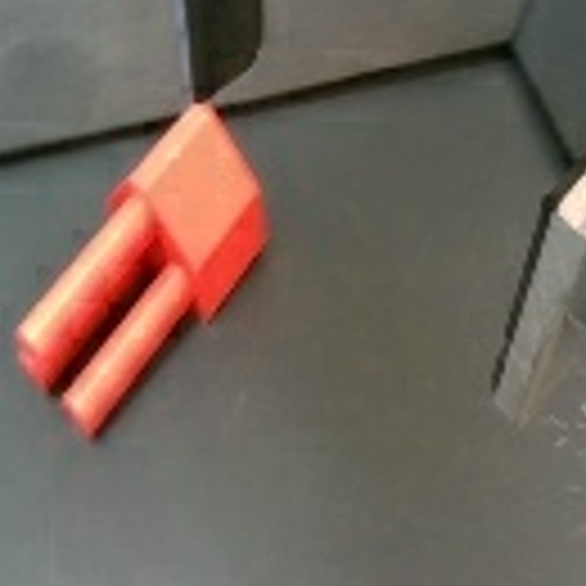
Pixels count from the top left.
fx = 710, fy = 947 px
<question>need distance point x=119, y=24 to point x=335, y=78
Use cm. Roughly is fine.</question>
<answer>~11 centimeters</answer>
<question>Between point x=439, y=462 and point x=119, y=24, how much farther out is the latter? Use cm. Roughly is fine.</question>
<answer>~9 centimeters</answer>
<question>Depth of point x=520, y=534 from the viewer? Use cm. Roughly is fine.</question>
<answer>~25 centimeters</answer>
